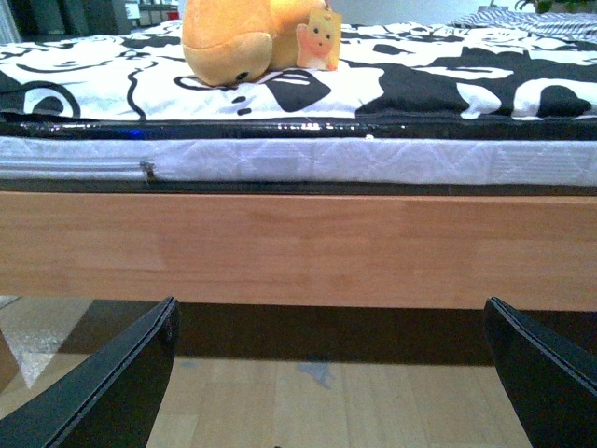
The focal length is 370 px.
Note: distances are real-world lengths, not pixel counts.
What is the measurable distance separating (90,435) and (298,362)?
2.306 ft

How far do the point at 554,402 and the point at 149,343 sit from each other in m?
0.09

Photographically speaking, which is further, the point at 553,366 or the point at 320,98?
the point at 320,98

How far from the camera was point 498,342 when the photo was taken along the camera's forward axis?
91 mm

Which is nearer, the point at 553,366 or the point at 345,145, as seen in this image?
the point at 553,366

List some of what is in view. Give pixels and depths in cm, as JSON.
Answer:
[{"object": "toy", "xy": [237, 41], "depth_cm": 40.0}]

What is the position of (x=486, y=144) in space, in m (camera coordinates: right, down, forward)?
(0.196, -0.088, 0.385)

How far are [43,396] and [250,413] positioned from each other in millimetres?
648

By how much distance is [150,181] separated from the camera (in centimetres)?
41.8

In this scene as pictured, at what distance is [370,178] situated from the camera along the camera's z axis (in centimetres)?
40.7

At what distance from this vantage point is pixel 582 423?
0.225 ft

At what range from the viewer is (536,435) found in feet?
0.26

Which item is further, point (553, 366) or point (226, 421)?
point (226, 421)

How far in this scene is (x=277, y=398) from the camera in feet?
2.19

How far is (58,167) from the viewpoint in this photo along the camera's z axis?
41.3 cm

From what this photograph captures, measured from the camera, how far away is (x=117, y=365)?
0.07 meters

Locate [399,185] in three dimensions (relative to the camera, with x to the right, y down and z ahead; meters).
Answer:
(0.113, -0.048, 0.414)
